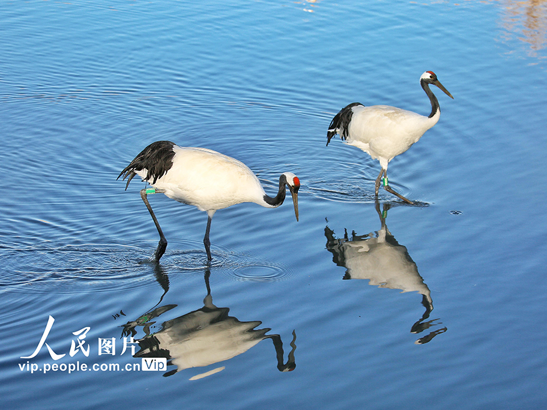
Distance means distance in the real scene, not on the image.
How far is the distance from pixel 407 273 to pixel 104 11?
20.3m

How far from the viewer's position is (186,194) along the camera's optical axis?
1514 cm

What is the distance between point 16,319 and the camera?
495 inches

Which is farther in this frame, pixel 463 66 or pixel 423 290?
pixel 463 66

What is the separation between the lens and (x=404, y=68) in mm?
27025

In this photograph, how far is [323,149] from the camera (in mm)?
21280

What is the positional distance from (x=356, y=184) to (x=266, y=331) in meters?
7.19

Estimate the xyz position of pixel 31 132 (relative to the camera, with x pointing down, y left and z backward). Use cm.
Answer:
(-112, 372, -2157)

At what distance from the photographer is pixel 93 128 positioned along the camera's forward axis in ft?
72.4

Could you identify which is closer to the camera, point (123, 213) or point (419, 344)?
point (419, 344)

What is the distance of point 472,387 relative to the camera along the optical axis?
11.0 m

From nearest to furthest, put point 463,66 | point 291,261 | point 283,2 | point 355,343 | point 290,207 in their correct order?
point 355,343, point 291,261, point 290,207, point 463,66, point 283,2

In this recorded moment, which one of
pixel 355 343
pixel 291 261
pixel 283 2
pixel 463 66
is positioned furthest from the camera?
pixel 283 2

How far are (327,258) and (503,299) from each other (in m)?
2.51

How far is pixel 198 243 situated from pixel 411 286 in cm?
281

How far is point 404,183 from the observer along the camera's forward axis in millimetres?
19230

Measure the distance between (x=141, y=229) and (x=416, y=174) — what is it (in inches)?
195

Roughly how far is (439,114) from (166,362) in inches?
301

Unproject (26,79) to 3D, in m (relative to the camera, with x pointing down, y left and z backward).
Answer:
(-2.26, 4.45, -25.29)

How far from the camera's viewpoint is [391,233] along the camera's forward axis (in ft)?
55.1

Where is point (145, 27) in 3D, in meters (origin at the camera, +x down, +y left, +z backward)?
(-3.95, 2.85, -31.27)

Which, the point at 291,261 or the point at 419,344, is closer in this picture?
the point at 419,344

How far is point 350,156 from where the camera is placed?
21.2 m
